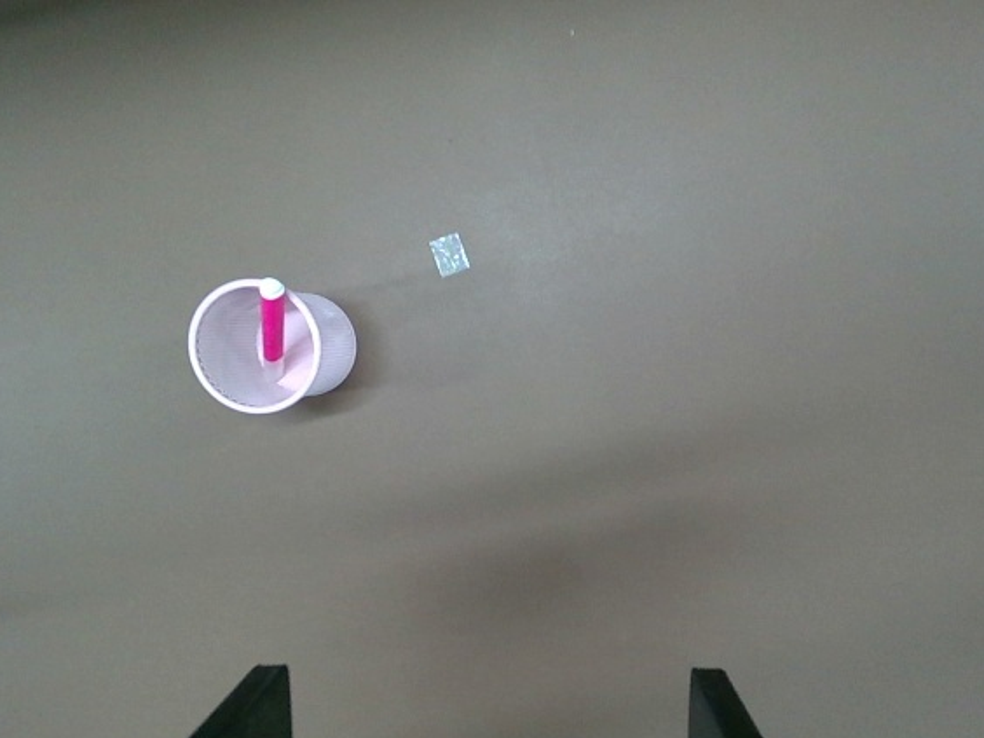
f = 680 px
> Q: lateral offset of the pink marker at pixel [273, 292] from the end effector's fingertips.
Best guess: 0.159 meters left.
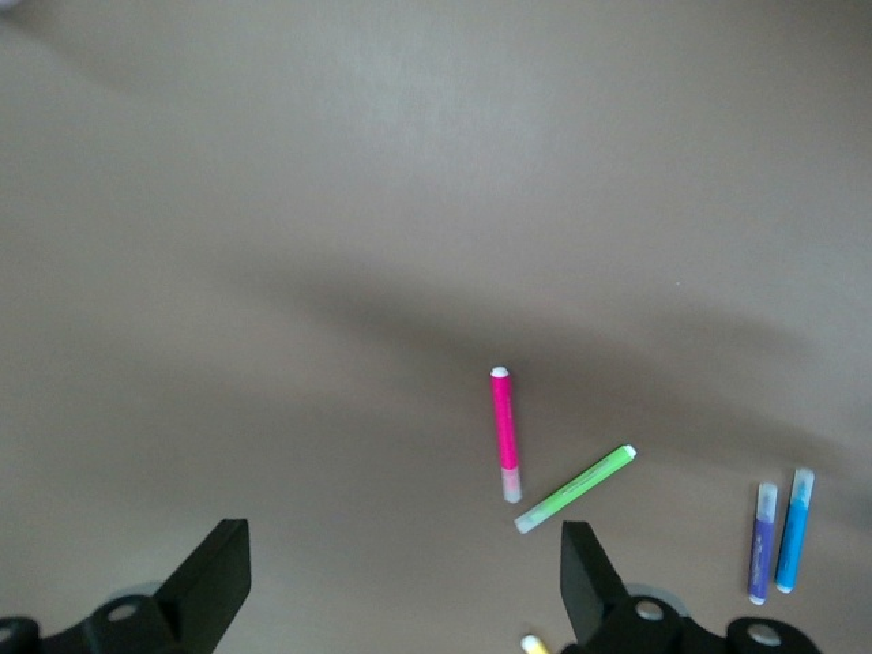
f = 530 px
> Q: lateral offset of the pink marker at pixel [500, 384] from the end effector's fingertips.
Best guess: 0.063 meters right.
